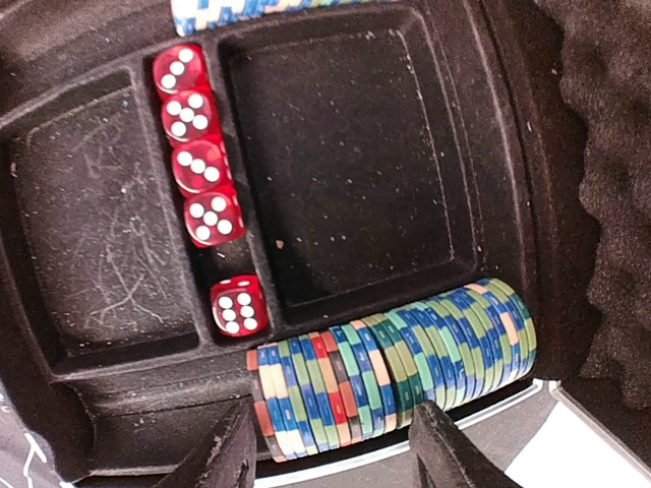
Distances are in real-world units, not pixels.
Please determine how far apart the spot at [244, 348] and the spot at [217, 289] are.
2.1cm
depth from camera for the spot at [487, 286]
10.6cm
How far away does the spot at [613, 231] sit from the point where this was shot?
8.0cm
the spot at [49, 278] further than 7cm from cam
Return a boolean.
True
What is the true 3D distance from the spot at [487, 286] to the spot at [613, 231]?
4.6cm
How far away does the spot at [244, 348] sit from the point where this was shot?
10.6cm
